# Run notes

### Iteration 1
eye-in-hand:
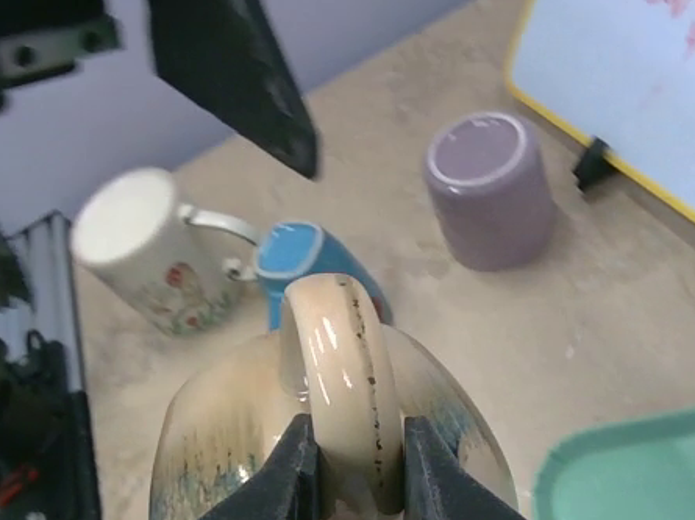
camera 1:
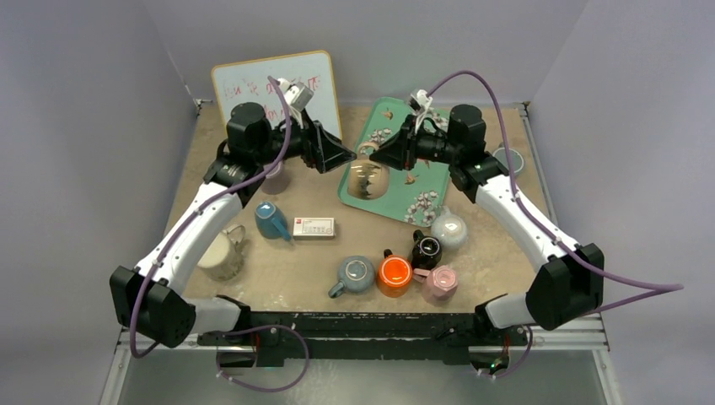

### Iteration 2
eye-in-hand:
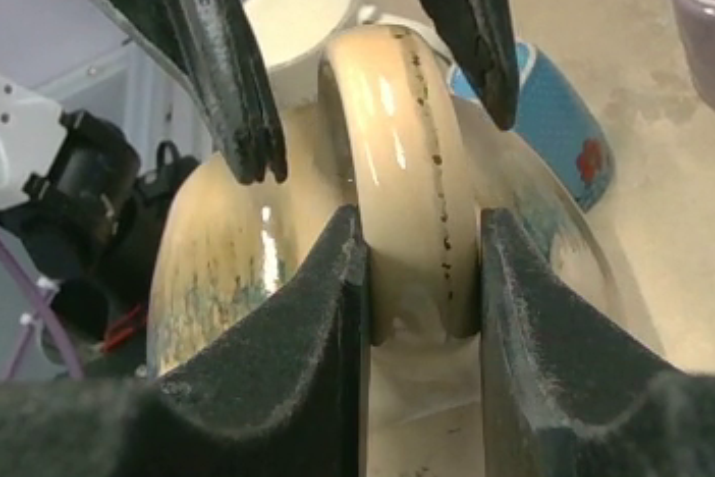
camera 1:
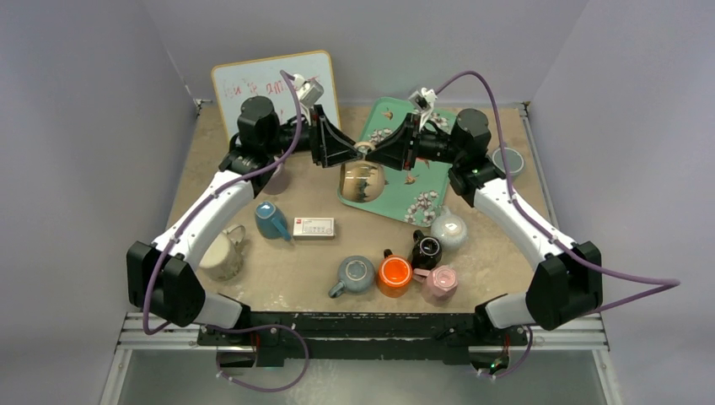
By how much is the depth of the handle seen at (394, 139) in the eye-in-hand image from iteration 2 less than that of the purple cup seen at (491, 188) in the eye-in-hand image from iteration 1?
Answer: 32.8cm
